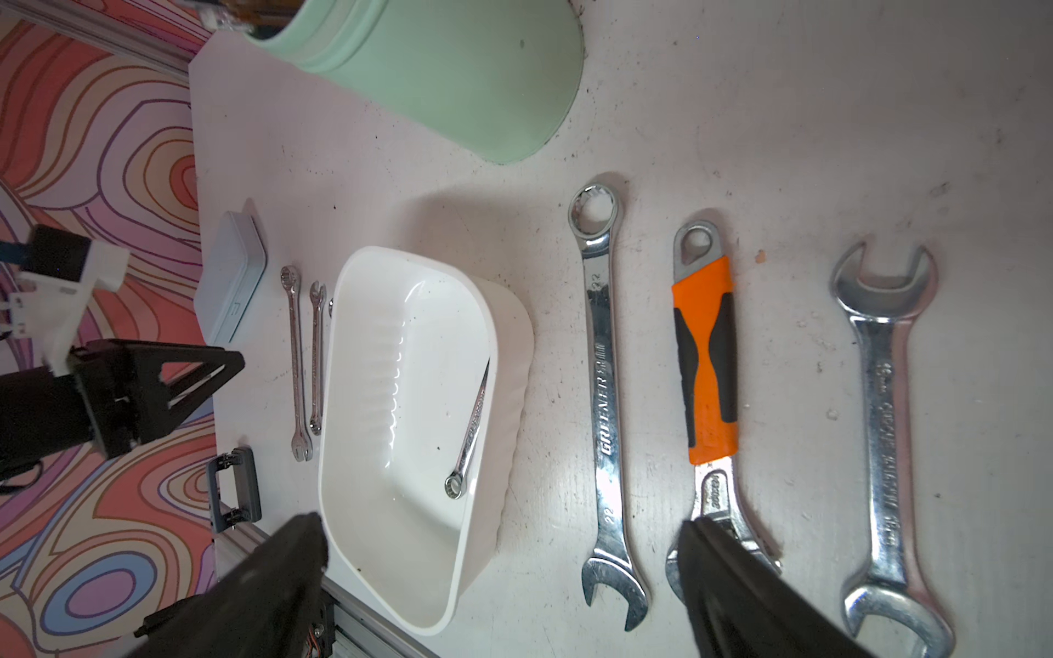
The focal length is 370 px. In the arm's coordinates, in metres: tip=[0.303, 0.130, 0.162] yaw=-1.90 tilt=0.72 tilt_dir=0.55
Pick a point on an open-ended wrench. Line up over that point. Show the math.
Open-ended wrench: pixel (886, 590)
Spot straight below the gripper: (657, 412)
Error right in the image ~ 0.101 m
Error up in the image ~ -0.062 m
Image right, in the arm's axes = (cos(yaw), sin(yaw)) = (cos(-1.90), sin(-1.90)) = (-0.323, -0.946)
Image up, in the arm's axes = (-sin(yaw), cos(yaw)) = (0.946, -0.323)
Move = error right * image right + error up * image up = 0.101 * (-0.323, -0.946) + (-0.062) * (0.946, -0.323) = (-0.091, -0.076) m
New position = tip + move = (0.303, 0.130) + (-0.091, -0.076) = (0.212, 0.054) m
Length of the move = sqrt((-0.091)**2 + (-0.076)**2) = 0.119 m
Lined up before moving (within 0.02 m)? 0.119 >= 0.02, so no
